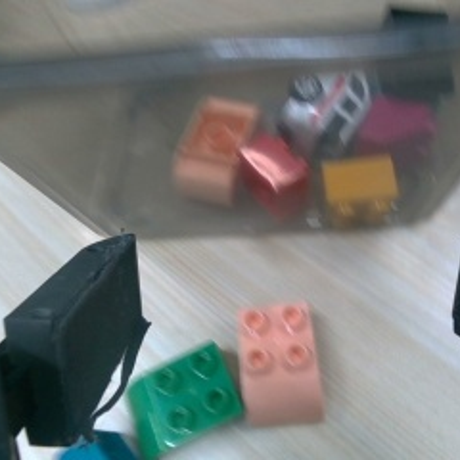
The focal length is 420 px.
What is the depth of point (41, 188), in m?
0.175
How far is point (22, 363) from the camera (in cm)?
6.4
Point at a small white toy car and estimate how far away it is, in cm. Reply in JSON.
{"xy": [328, 106], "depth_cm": 12.8}
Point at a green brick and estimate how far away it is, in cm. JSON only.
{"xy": [184, 397], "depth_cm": 16.7}
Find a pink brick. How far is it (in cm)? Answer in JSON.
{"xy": [282, 363], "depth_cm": 17.0}
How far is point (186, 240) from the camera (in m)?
0.225
